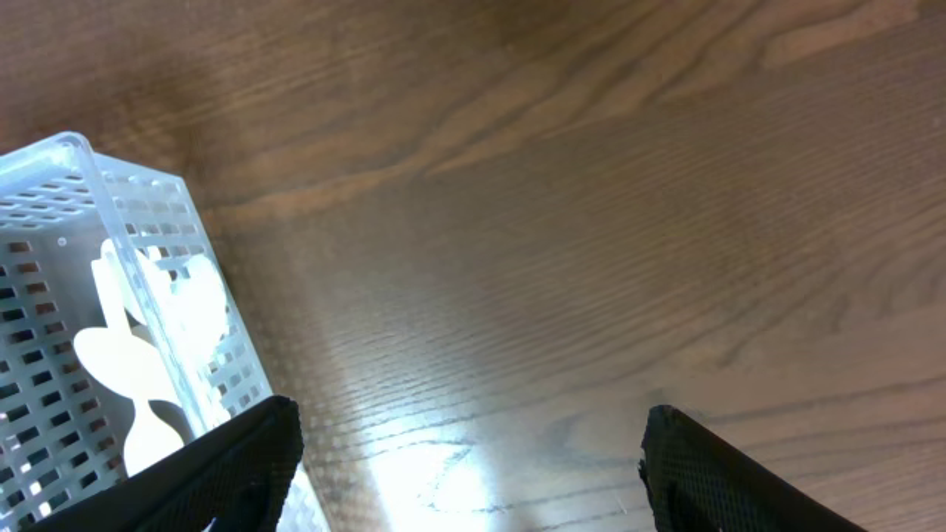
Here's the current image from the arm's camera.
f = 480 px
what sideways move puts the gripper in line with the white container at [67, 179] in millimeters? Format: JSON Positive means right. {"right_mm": -208}
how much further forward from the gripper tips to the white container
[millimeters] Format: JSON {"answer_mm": 168}
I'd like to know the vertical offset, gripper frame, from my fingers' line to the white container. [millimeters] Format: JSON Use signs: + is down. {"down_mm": -9}
